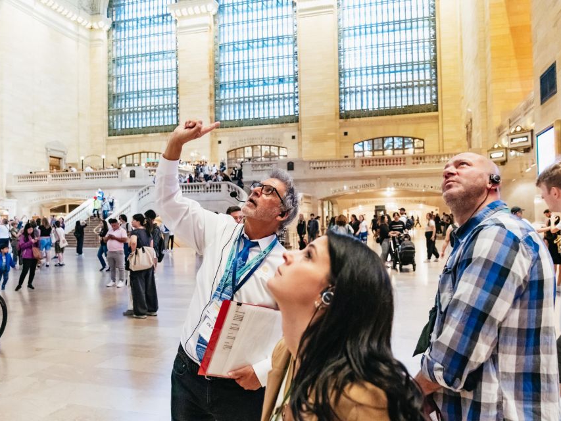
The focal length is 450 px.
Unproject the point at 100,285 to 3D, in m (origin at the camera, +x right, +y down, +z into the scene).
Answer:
(-3.90, 1.63, 9.63)

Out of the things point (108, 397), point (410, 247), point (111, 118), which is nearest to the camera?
point (108, 397)

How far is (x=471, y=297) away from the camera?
1457 millimetres

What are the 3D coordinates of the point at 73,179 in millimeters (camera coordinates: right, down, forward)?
(-12724, -1877, 27295)

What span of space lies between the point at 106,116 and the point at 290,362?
38.2 meters

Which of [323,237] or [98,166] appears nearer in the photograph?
[323,237]

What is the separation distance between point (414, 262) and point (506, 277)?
10234 millimetres

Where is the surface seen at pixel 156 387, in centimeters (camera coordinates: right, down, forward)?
(-109, 155, 389)

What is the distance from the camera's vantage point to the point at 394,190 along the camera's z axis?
26650 millimetres

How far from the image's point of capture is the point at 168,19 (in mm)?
35172

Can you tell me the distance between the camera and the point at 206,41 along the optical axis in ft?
109

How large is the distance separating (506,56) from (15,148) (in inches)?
1108

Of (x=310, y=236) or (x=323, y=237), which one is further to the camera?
(x=310, y=236)

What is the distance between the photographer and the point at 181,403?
1.91m

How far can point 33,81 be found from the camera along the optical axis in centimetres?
3017

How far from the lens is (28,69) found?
29619mm

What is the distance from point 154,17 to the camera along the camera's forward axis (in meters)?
35.5

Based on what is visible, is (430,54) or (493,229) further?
(430,54)

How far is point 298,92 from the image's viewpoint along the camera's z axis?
31972mm

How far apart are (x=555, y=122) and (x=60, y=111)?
106 feet

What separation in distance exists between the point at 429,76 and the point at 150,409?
32.0 metres

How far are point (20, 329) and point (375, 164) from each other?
67.2 feet

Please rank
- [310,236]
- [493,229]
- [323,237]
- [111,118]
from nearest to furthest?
[323,237] < [493,229] < [310,236] < [111,118]
